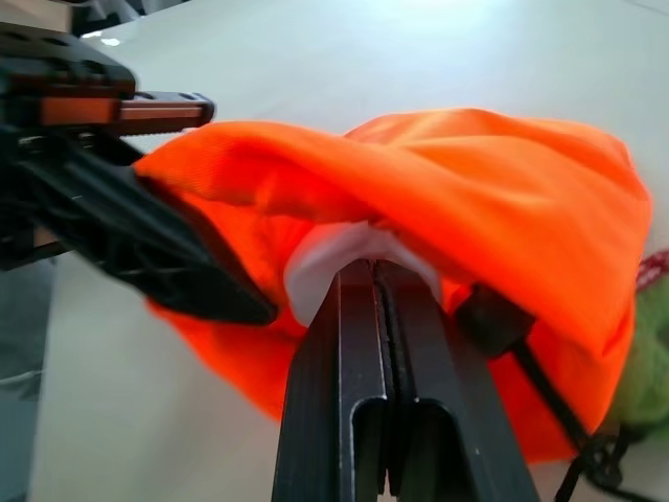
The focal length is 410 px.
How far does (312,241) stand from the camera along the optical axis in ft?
0.319

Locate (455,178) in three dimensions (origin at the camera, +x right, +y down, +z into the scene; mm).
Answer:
(27, -15, 88)

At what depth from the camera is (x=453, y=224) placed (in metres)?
0.079

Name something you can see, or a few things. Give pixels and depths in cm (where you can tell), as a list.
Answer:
- white tube [331, 260]: 9.4 cm
- green tassel [645, 367]

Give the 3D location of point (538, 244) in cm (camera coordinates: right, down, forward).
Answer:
(4.2, -0.1, 8.3)

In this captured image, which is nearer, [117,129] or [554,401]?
[554,401]

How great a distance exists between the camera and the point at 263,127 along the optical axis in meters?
0.086

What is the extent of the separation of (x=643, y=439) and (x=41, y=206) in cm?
17.0

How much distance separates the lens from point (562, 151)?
0.426 ft

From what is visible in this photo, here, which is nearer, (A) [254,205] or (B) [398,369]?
(B) [398,369]

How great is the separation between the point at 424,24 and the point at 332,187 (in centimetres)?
31.7

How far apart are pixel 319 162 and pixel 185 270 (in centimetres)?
4.3

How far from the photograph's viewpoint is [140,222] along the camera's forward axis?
0.097m

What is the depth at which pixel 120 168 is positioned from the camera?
10.5cm

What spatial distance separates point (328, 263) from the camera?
0.311ft

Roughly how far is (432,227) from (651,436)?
0.094 m

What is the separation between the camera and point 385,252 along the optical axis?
91mm
